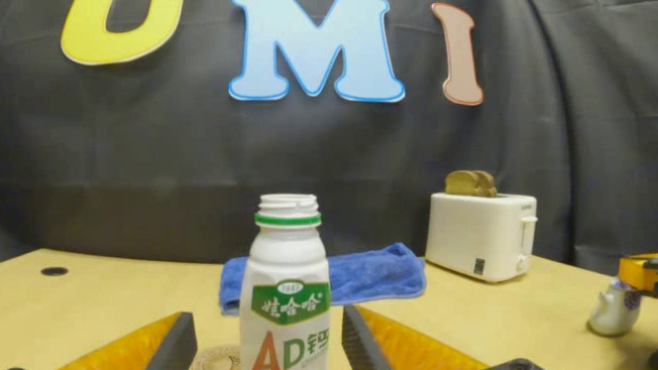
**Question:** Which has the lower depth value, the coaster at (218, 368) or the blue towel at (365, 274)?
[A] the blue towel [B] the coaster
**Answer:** [B]

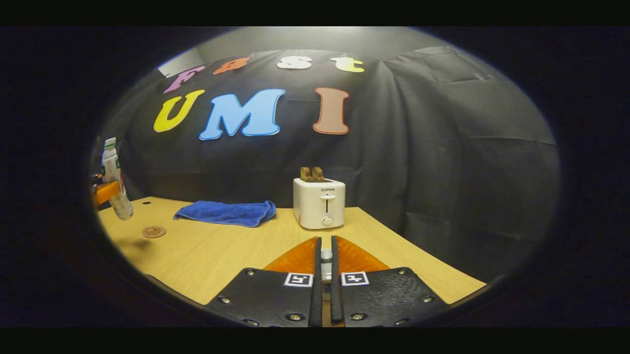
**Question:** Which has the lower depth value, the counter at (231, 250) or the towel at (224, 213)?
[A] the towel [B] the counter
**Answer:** [B]

